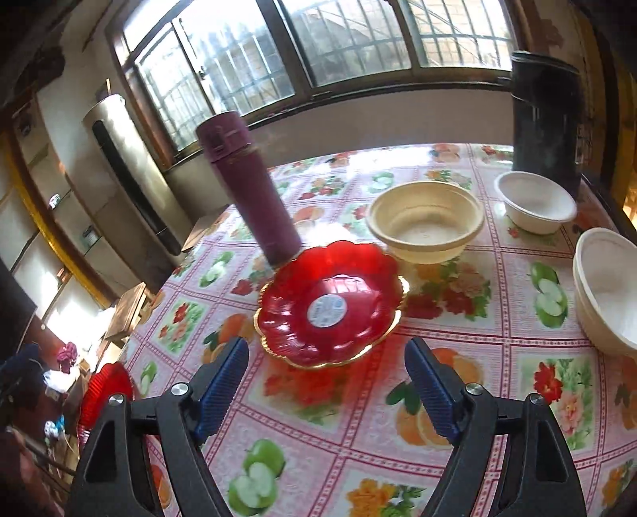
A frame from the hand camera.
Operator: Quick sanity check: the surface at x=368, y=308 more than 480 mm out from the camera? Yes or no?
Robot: no
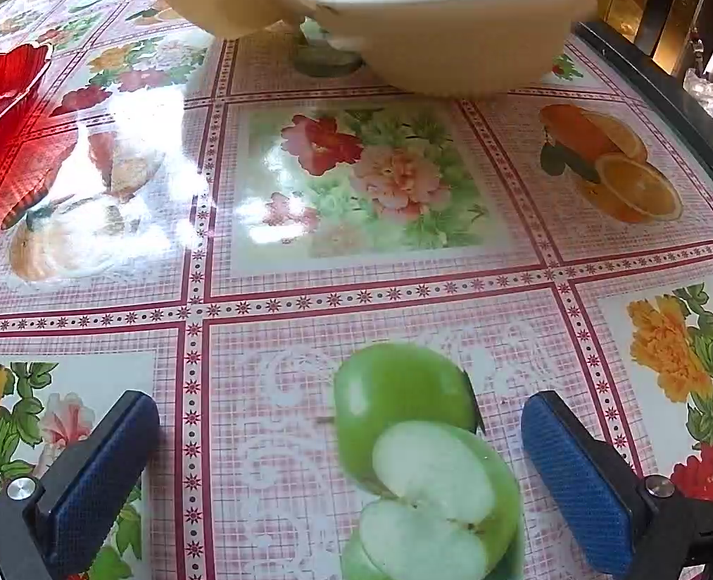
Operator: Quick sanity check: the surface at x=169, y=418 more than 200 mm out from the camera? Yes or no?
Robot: no
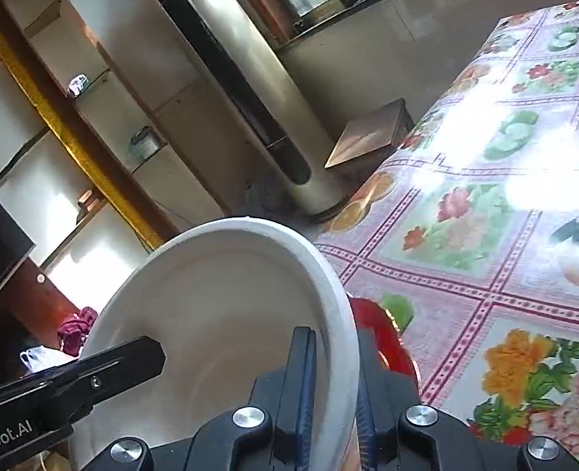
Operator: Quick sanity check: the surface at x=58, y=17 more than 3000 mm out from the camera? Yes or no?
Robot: no
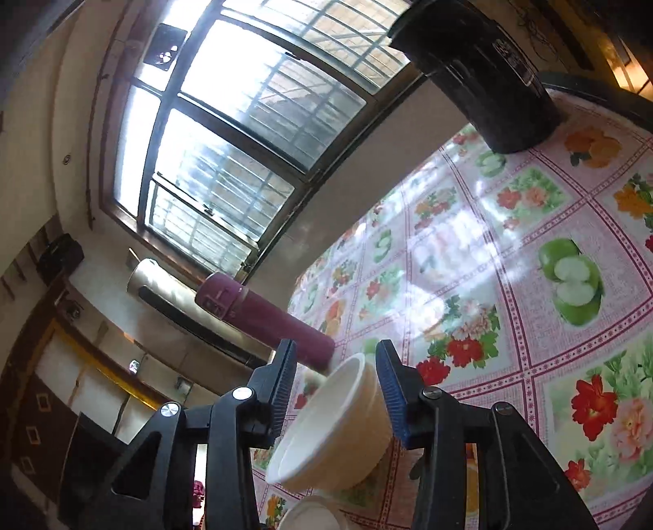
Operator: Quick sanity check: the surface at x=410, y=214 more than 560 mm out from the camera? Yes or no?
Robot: no
